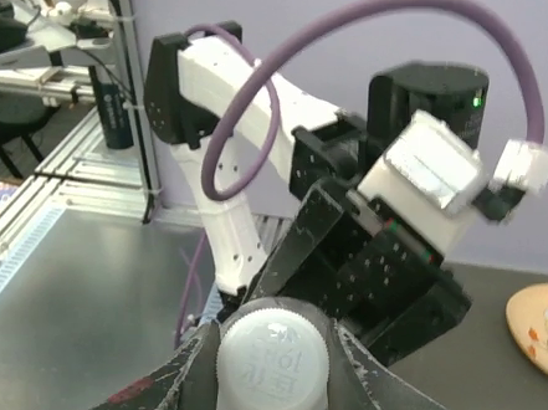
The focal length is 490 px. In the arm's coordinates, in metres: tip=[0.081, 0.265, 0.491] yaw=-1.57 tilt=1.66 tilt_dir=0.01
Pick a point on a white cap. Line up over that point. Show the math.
White cap: pixel (271, 352)
Where the gripper would land: (274, 334)
Offset right in the picture: about -0.001 m
Offset up in the picture: about -0.014 m
Picture right, in the arm's axes = (cos(yaw), sin(yaw)) = (cos(-1.57), sin(-1.57)) = (0.001, -1.000)
Picture up, in the arm's axes = (-sin(yaw), cos(yaw)) = (1.000, 0.001)
Move = offset right * picture right + offset up * picture up = -0.001 * (0.001, -1.000) + (-0.014) * (1.000, 0.001) = (-0.014, 0.001) m
Goal = tip + move = (0.081, 0.265) + (-0.014, 0.001) = (0.067, 0.266) m
Length of the move = sqrt((-0.014)^2 + 0.001^2) = 0.014 m
Lined up before moving (within 0.02 m)? 0.014 < 0.02, so yes
